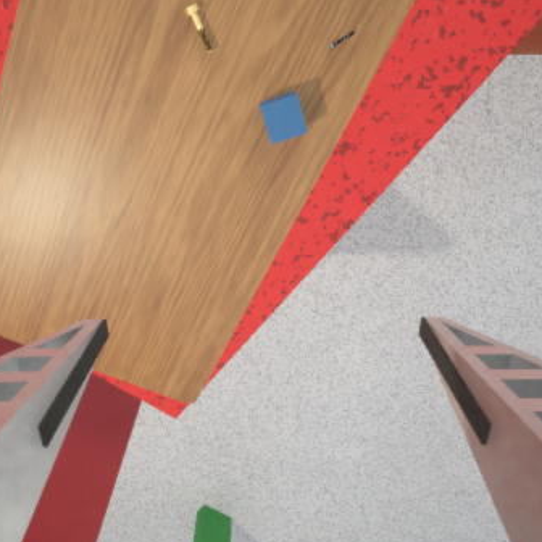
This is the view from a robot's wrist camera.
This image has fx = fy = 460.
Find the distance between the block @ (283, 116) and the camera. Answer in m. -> 0.364 m
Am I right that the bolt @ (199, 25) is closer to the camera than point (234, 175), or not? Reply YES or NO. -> YES
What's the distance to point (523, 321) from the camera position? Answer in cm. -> 147.9 cm
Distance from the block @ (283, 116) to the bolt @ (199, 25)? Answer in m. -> 0.094 m
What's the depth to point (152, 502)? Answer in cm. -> 177.1 cm
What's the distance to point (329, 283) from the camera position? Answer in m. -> 1.397 m
